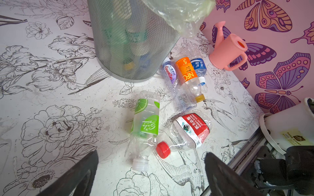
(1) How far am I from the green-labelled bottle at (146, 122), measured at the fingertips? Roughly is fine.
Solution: About 0.15 m from the green-labelled bottle at (146, 122).
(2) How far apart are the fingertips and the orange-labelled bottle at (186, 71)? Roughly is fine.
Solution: Roughly 0.33 m.
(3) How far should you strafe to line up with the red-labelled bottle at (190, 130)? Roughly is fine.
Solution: Just about 0.10 m right.
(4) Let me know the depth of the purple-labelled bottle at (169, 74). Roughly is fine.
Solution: Maybe 0.35 m.
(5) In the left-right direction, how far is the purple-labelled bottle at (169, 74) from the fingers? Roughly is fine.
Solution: Roughly 0.06 m right.
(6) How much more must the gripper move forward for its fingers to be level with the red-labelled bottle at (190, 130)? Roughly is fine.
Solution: Approx. 0.16 m.
